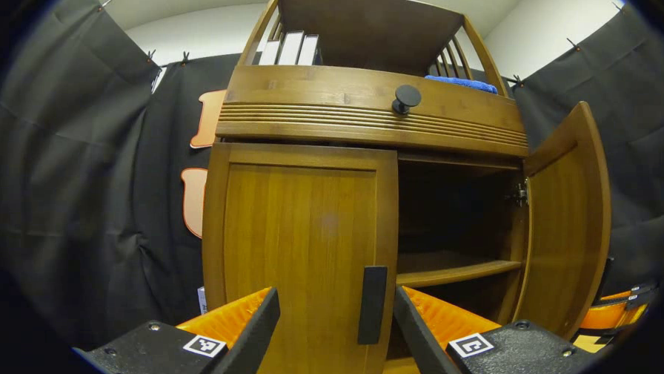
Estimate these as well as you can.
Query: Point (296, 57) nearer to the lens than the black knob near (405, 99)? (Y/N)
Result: N
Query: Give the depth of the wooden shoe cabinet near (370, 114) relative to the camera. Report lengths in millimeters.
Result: 320 millimeters
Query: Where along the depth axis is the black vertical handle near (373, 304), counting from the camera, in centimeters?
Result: 29.8 centimeters
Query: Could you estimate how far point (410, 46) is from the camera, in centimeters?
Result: 64.2 centimeters
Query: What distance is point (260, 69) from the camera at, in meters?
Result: 0.326 meters
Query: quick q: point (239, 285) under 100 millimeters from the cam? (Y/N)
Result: N
